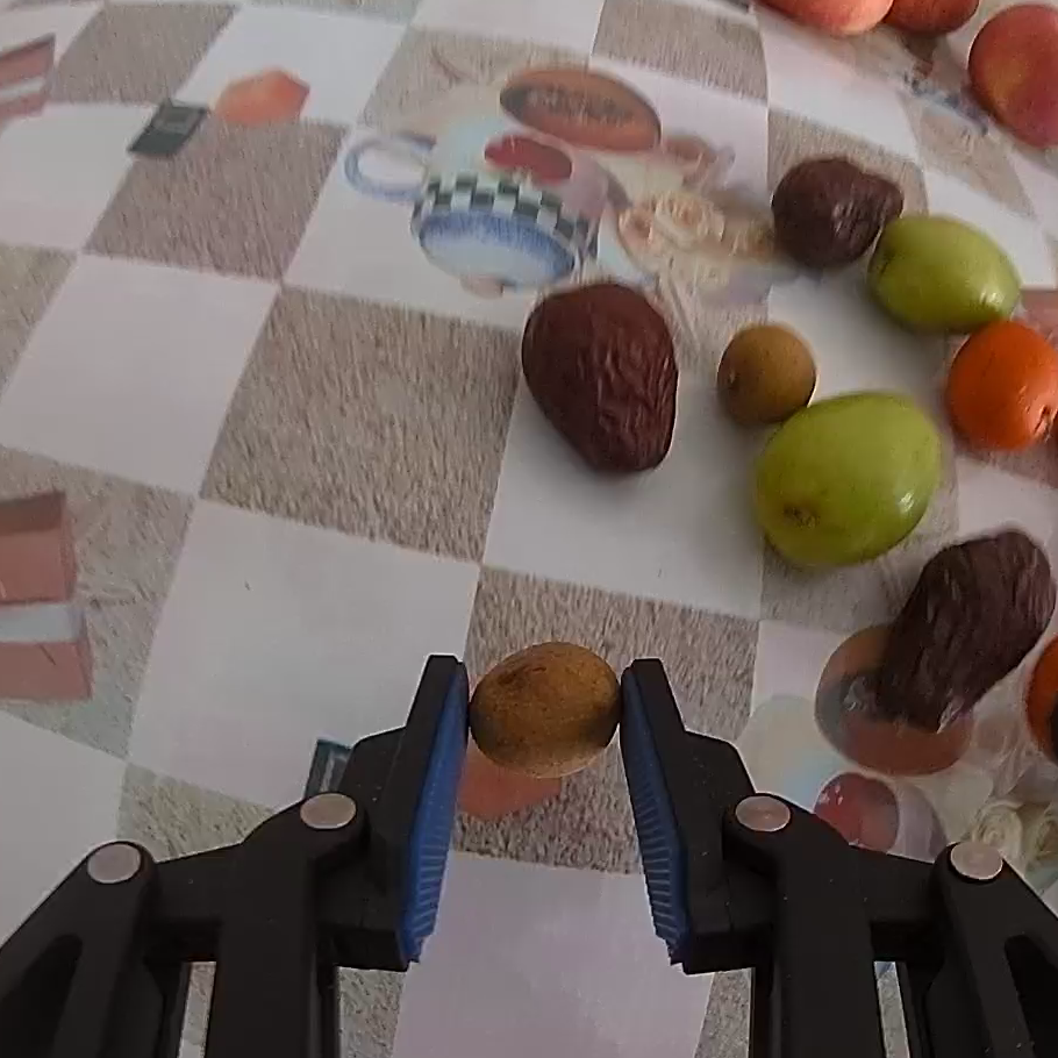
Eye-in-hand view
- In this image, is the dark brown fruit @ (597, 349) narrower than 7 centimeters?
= Yes
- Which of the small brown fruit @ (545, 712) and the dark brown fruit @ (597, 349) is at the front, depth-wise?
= small brown fruit
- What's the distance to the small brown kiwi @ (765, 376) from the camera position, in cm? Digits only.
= 16.2
